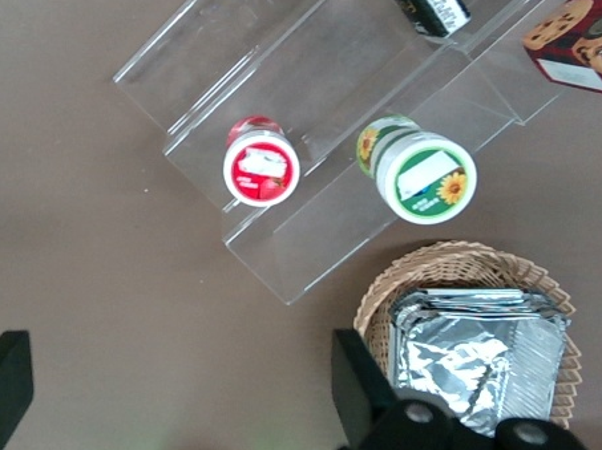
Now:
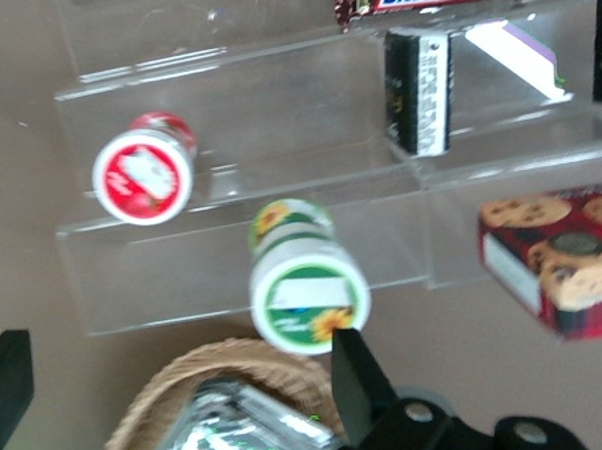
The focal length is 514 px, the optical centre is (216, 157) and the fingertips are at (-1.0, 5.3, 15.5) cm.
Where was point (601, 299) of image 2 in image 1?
out of view
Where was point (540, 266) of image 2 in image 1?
[586, 56]
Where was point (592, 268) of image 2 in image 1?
out of view
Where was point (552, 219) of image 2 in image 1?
[581, 16]
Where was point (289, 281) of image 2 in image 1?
[404, 174]
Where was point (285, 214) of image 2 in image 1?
[375, 134]
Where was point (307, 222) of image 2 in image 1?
[395, 129]
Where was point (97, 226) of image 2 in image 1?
[250, 221]
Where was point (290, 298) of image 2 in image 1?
[412, 185]
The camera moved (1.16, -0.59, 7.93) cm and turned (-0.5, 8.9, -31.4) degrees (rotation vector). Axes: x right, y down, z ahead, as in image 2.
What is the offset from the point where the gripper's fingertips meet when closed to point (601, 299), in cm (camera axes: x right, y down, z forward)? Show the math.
Match in image 1: out of view, so can't triangulate
Depth: about 23.5 cm
Right of the camera: about 17.9 cm
Down from the camera: about 6.6 cm
Offset = (right, down, depth) - fingertips = (17.9, 6.6, 23.5) - (-1.0, 5.3, 15.5) = (18.9, 1.3, 8.0) cm
Would closing now pinch that exact spot? no
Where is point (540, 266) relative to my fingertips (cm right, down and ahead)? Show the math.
Match in image 1: (586, 56)
Lens distortion: small
Without the rotation = (586, 56) rotated by (0.5, -8.9, 31.4) degrees = (479, 230)
Parallax in x = 479 - 540 = -61 px
Pixels from centre = 479 - 216 = 263 px
Depth = (focal length * move right - pixels from centre * move ahead) / parallax = (514 * 1.16 - 263 * 7.93) / (-61) = (596.24 - 2085.59) / (-61) = -1489.35 / (-61) = 24.4 cm
Right of the camera: about 15.6 cm
Down from the camera: about 5.2 cm
Offset = (right, down, depth) - fingertips = (15.6, 5.2, 24.4) - (-1.0, 5.3, 15.5) = (16.6, -0.1, 8.9) cm
Would closing now pinch that exact spot? no
